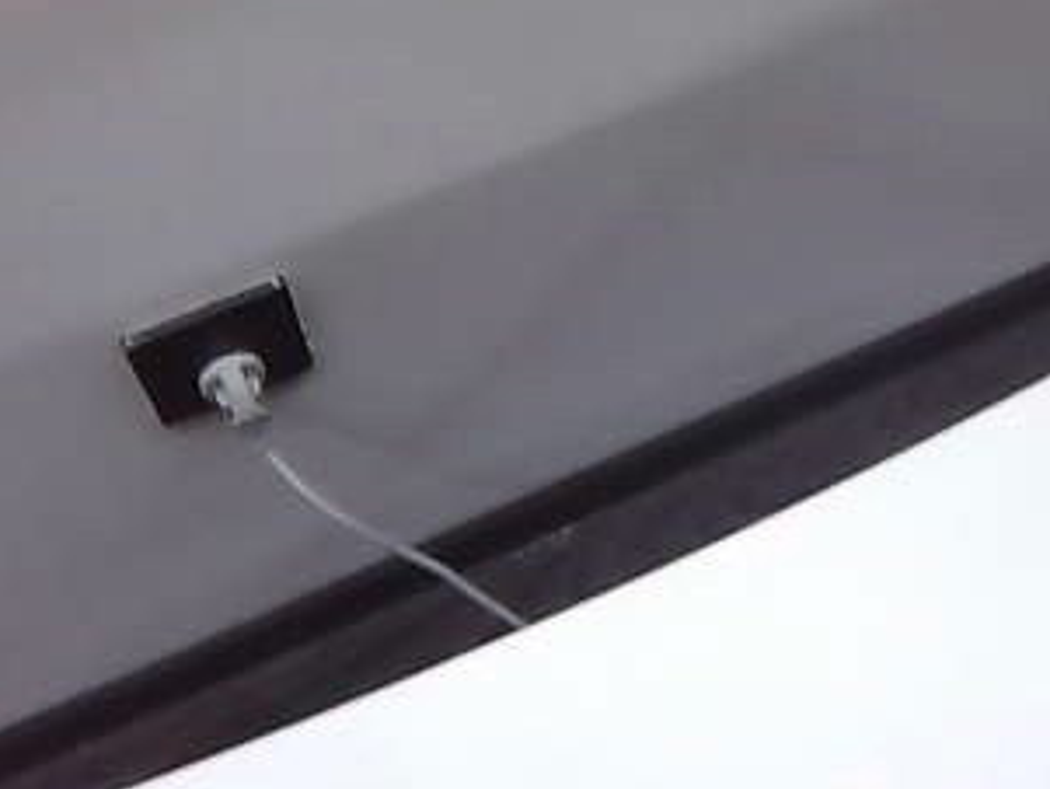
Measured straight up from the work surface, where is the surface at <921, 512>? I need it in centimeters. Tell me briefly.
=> Its height is 0.0 centimetres.
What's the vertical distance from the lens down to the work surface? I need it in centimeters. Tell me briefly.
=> The camera is at 38.0 centimetres.
